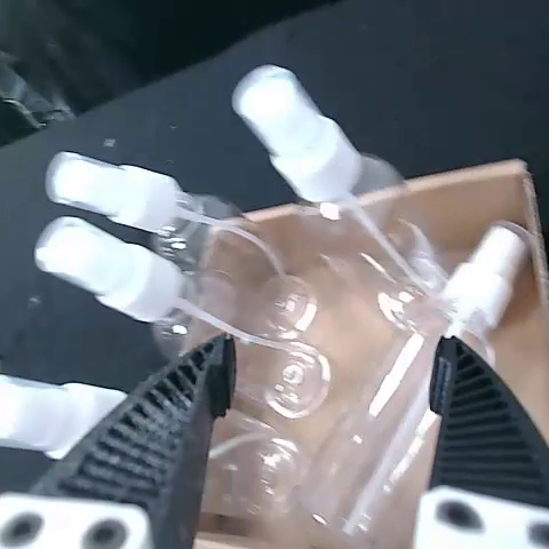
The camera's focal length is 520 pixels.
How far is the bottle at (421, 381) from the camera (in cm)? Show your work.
Actual span ≈ 15.1 cm
Endpoints: (325, 525), (523, 230)
Span in the image = sqrt((523 - 325)^2 + (525 - 230)^2) = 355 px
Depth = focal length * actual span / span in the image = 520 * 15.1 / 355 = 22.1 cm
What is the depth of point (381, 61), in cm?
32.2
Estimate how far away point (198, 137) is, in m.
0.38
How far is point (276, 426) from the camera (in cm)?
25.3
